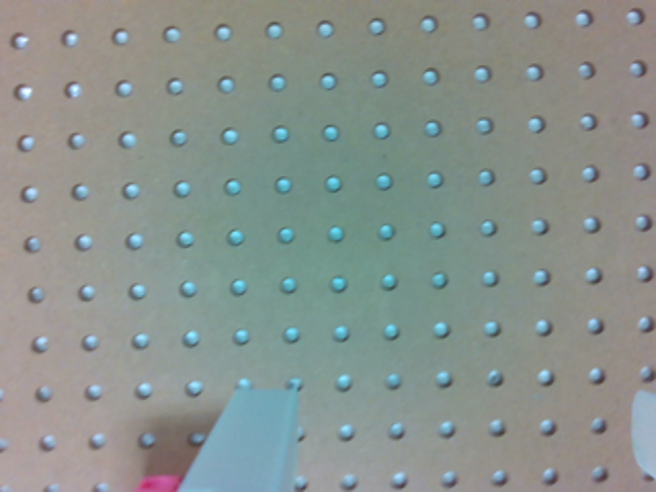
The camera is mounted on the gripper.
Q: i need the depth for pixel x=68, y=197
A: I'd estimate 31.5 cm.
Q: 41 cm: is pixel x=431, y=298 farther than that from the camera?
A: No
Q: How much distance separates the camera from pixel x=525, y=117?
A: Around 31.3 cm.
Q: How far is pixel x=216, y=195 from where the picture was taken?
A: Around 31.5 cm.
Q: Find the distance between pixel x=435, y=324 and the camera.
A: Roughly 31.6 cm from the viewpoint.
